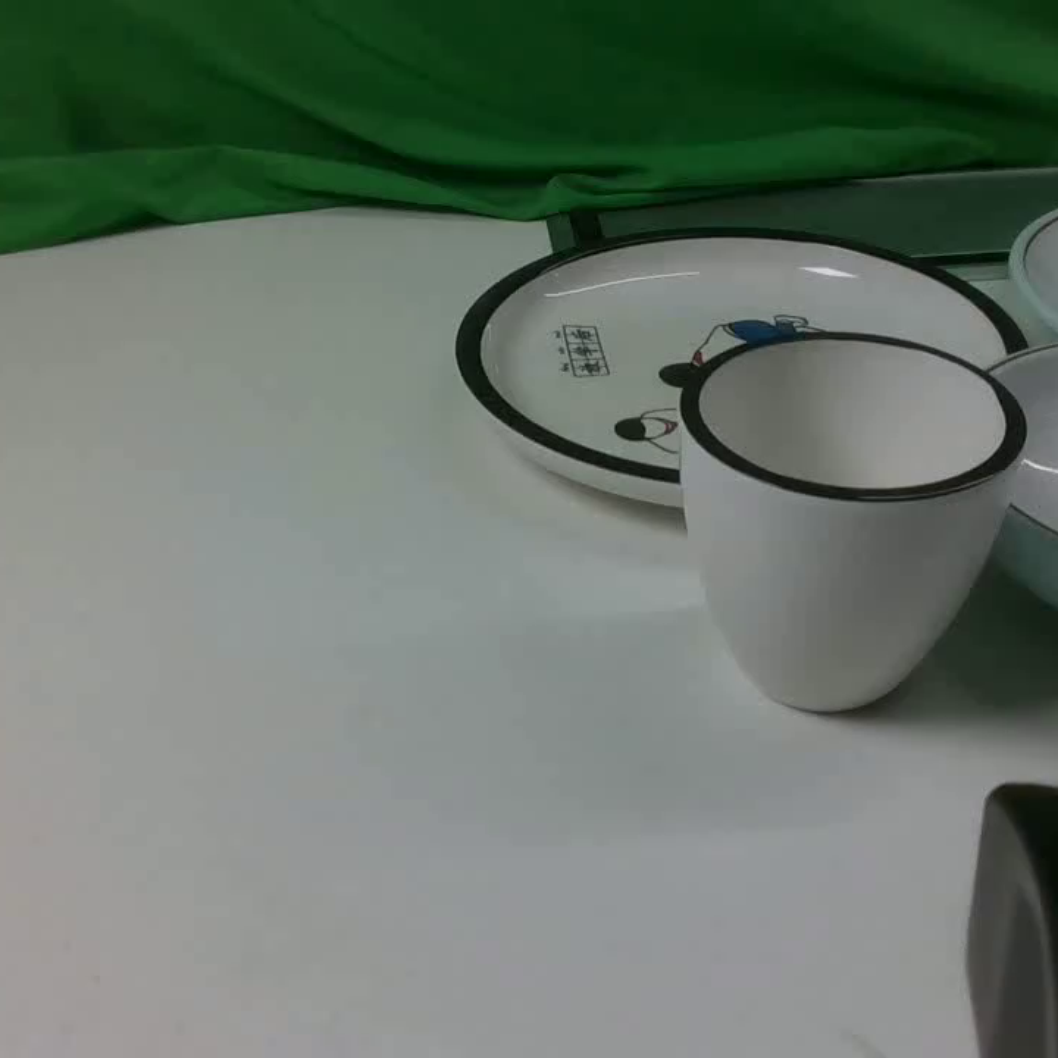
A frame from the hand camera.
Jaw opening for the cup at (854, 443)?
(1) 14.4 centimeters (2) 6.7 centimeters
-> 2
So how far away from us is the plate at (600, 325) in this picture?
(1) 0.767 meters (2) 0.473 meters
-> 2
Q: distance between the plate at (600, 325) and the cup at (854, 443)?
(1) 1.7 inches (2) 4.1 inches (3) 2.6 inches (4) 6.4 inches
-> 4
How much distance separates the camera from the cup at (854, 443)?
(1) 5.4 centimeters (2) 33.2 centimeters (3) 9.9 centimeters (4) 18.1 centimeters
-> 2
